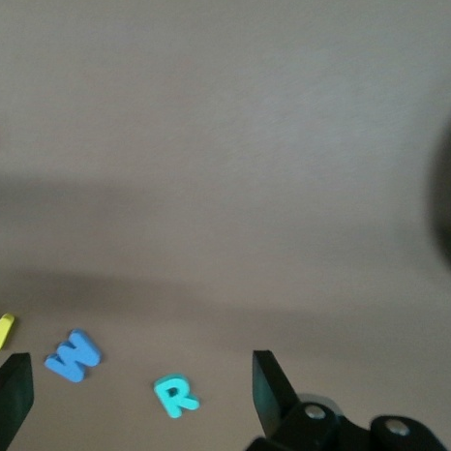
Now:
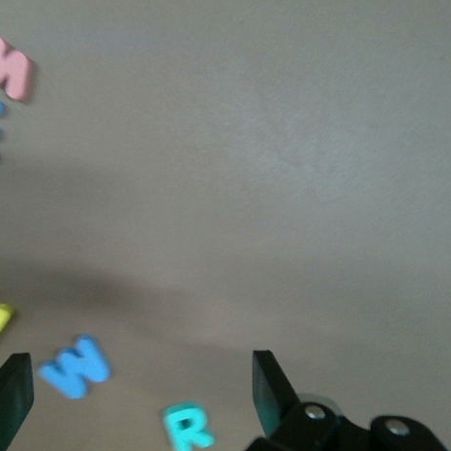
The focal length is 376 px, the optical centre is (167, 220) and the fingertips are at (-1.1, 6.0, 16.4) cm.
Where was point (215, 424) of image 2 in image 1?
[200, 390]
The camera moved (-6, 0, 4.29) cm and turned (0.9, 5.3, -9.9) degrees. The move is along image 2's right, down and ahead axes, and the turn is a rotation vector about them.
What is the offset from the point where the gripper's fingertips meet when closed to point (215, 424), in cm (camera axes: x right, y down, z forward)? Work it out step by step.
Match in image 1: (200, 390)
Lens distortion: small
With the camera's turn undone = (200, 390) rotated by (-0.9, -5.3, 9.9) degrees = (135, 397)
Disparity in x = 135 - 215 = -80 px
Pixels from centre = 135 - 167 = -32 px
Depth = (focal length * move right - pixels from centre * move ahead) / disparity = (376 * (-6) - (-32) * 4.29) / (-80) = (-2256 - (-137.28)) / (-80) = -2118.72 / (-80) = 26.5 cm
Right of the camera ≈ 3.4 cm
Down from the camera ≈ 14.6 cm
From the fingertips = (right, down, depth) - fingertips = (3.4, 14.6, 26.5) - (-1.1, 6.0, 16.4) = (4.5, 8.6, 10.1) cm
Is that point where the fingertips would close? no
